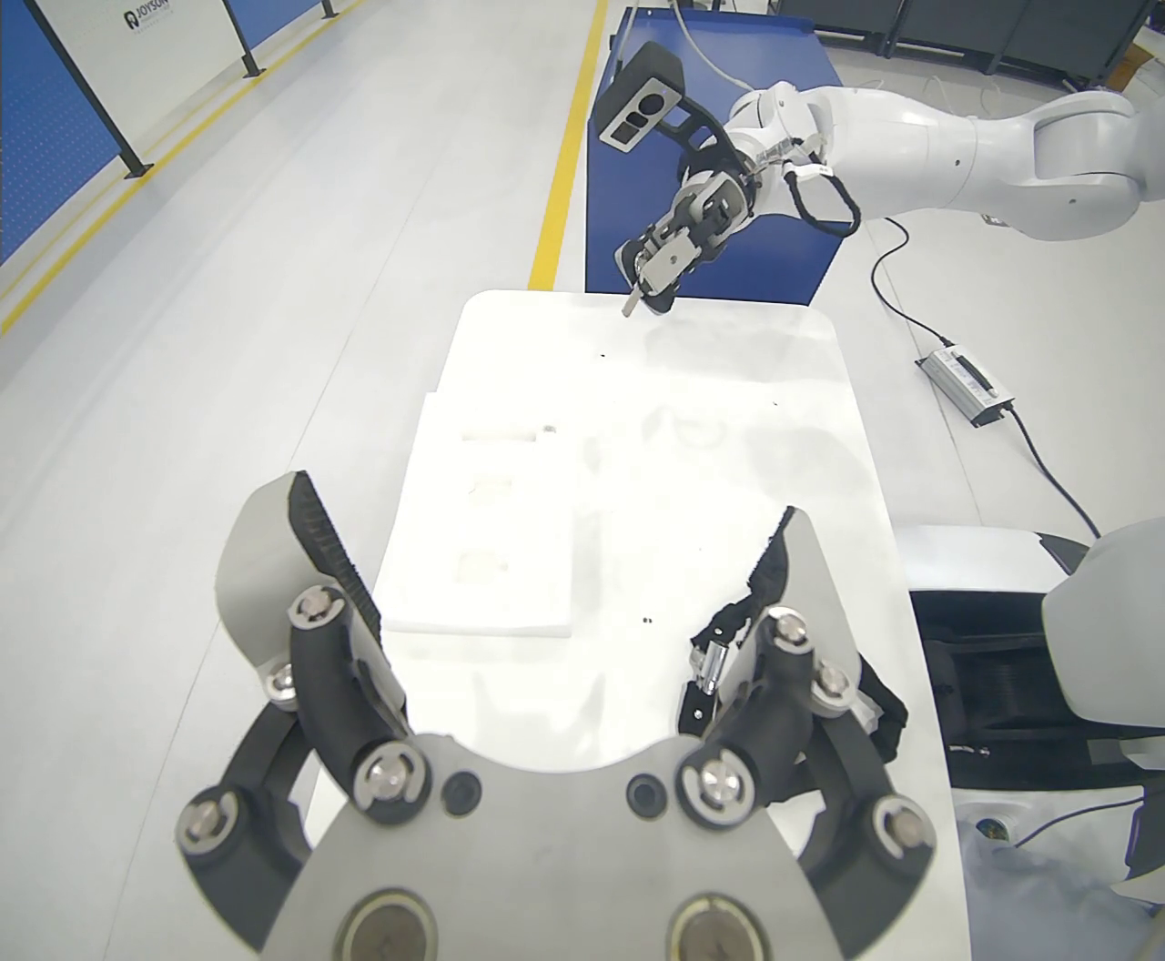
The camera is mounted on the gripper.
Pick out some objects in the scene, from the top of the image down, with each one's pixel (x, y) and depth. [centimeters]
- blue partition panel: [775, 258], 69.8 cm
- silver power adapter: [952, 369], 132.0 cm
- white foam tray: [481, 540], 48.8 cm

